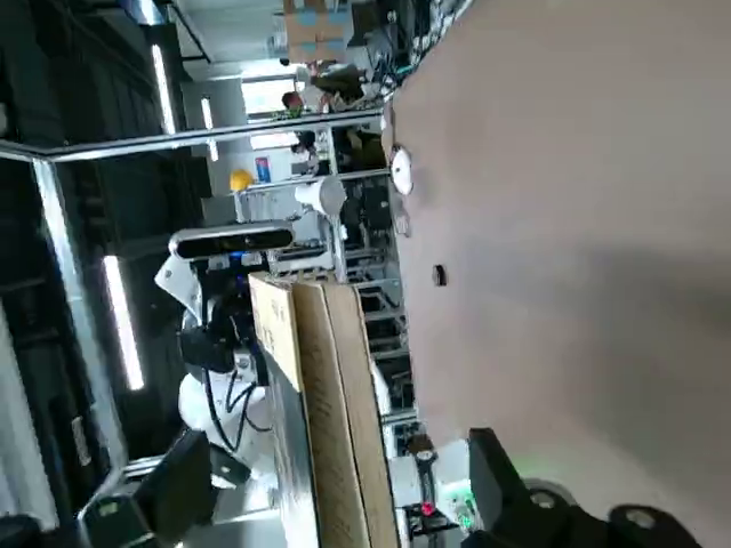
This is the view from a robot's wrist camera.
1. Is the book at [316, 400] less than 140 mm from where the fingers end? (yes/no)
Yes
